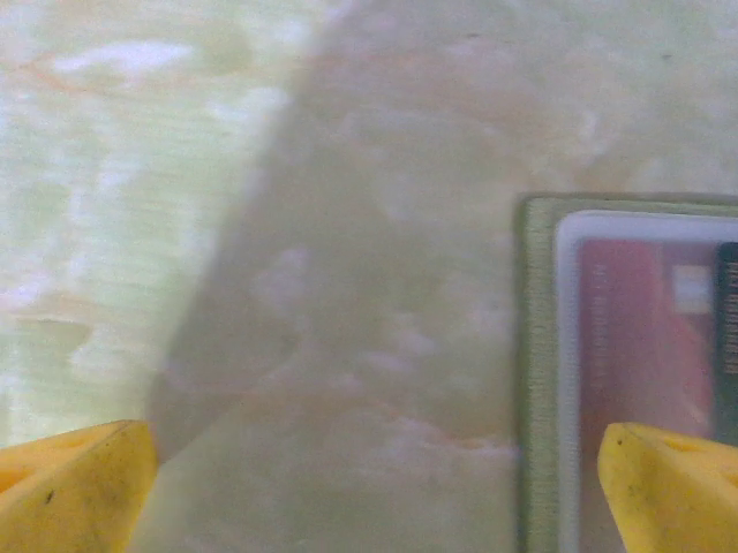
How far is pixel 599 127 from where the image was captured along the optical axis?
0.112 m

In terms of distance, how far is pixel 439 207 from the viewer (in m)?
0.107

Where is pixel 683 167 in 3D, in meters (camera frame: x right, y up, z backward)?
(0.080, 0.027, -0.114)

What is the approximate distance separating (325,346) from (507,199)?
55 mm

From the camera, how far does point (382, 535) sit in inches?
3.87

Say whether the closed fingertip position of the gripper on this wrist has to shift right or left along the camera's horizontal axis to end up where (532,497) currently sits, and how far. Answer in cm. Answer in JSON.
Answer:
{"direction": "right", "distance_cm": 3.6}

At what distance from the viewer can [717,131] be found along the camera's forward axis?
0.378ft

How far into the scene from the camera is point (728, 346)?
11.0 cm

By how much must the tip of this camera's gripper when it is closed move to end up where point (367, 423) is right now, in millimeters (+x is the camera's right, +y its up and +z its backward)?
(-1, -3, -5)

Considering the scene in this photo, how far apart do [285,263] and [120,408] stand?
4.7cm

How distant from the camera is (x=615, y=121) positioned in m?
0.113

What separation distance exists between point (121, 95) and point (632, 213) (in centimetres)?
12.4

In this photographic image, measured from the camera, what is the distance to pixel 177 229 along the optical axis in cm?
10.0

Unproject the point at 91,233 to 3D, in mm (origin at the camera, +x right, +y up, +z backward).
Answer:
(-61, 9, -99)

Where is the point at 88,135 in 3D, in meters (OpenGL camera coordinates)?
(-0.063, 0.032, -0.100)

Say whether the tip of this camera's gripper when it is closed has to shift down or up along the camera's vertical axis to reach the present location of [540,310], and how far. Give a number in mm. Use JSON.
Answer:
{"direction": "up", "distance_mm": 22}

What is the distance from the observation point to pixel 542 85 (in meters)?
0.112

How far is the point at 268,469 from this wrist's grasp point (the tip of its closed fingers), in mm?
26

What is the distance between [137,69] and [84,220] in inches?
1.44

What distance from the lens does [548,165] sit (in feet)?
0.361

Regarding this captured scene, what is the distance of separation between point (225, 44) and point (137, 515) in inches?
4.07

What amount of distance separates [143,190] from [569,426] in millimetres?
111
